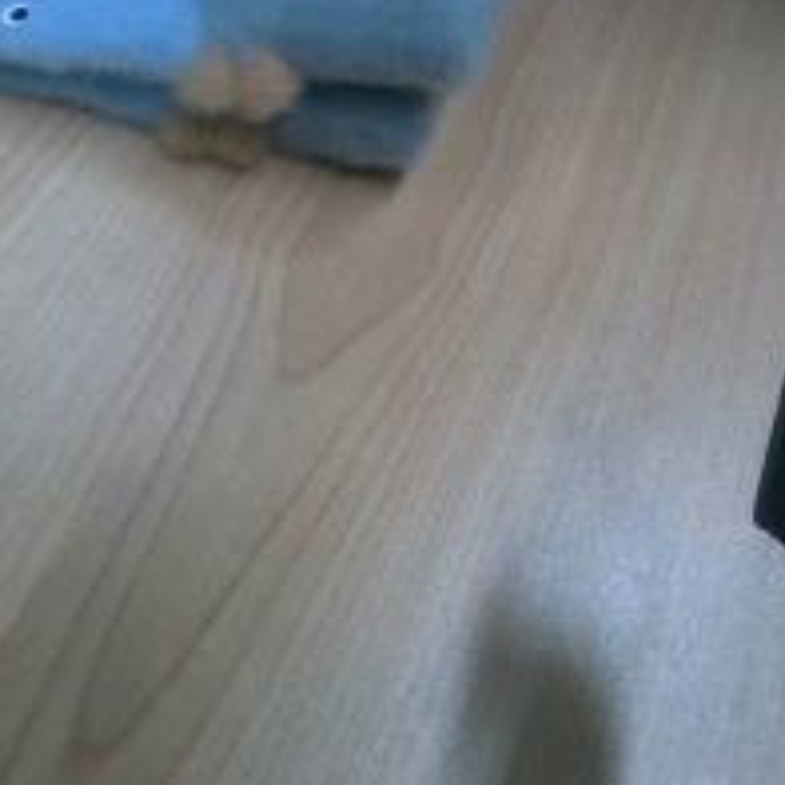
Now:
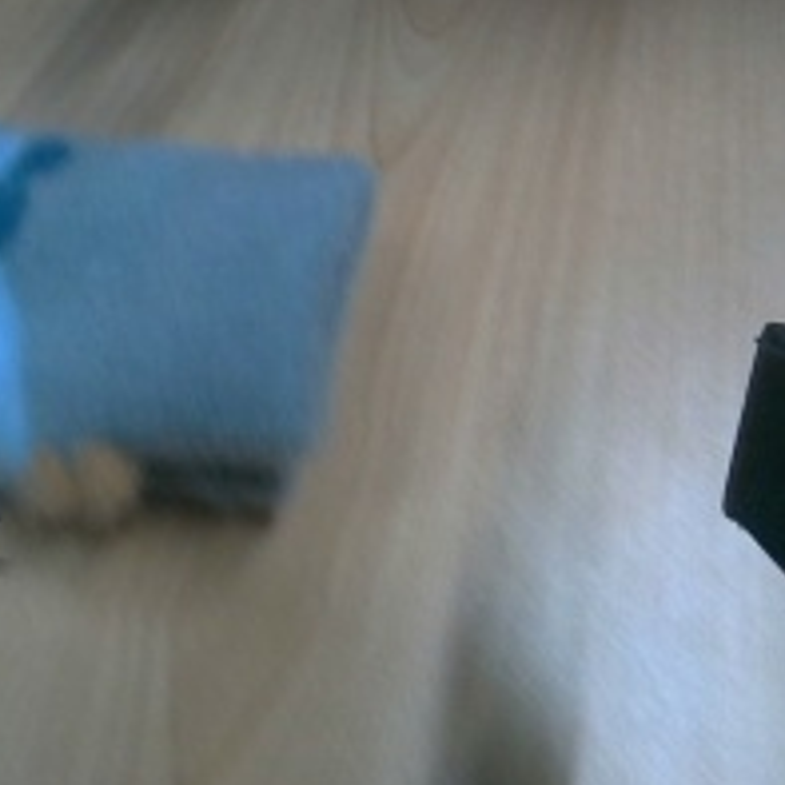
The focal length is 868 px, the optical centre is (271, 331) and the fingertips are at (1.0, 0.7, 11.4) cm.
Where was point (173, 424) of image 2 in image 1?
[348, 36]
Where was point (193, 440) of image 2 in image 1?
[363, 55]
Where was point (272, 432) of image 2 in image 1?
[443, 49]
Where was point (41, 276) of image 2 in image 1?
out of view
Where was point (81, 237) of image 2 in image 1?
out of view
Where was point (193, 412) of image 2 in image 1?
[370, 26]
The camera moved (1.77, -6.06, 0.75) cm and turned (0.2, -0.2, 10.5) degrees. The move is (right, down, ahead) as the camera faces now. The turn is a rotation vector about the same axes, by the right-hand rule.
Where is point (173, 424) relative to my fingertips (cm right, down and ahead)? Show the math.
Same point in image 1: (348, 36)
Lens distortion: small
Corrected for the turn = (348, 36) rotated by (-0.2, 0.2, -10.5) degrees = (296, 30)
Disparity in y = 30 − 424 = -394 px
Pixels from centre = 30 − 331 = -301 px
Depth = (focal length × move down − pixels from centre × move ahead) / disparity = (868 × (-6.06) − (-301) × 0.75) / (-394) = (-5260.08 − (-225.75)) / (-394) = -5034.33 / (-394) = 12.8 cm
Right of the camera = (x − centre x) × depth / focal length = (173 − 271) × 12.8 / 868 = -1.4 cm
Down from the camera = (y − centre y) × depth / focal length = (424 − 331) × 12.8 / 868 = 1.4 cm
Offset = (right, down, depth) − fingertips = (-1.4, 1.4, 12.8) − (1.0, 0.7, 11.4) = (-2.4, 0.7, 1.4) cm
Between the fingers? maybe
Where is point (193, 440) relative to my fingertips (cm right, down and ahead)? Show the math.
Same point in image 1: (363, 55)
Lens distortion: small
Corrected for the turn = (363, 55) rotated by (-0.2, 0.2, -10.5) degrees = (314, 46)
Disparity in y = 46 − 440 = -394 px
Pixels from centre = 46 − 331 = -285 px
Depth = (focal length × move down − pixels from centre × move ahead) / disparity = (868 × (-6.06) − (-285) × 0.75) / (-394) = (-5260.08 − (-213.75)) / (-394) = -5046.33 / (-394) = 12.8 cm
Right of the camera = (x − centre x) × depth / focal length = (193 − 271) × 12.8 / 868 = -1.2 cm
Down from the camera = (y − centre y) × depth / focal length = (440 − 331) × 12.8 / 868 = 1.6 cm
Offset = (right, down, depth) − fingertips = (-1.2, 1.6, 12.8) − (1.0, 0.7, 11.4) = (-2.2, 0.9, 1.4) cm
Between the fingers? maybe
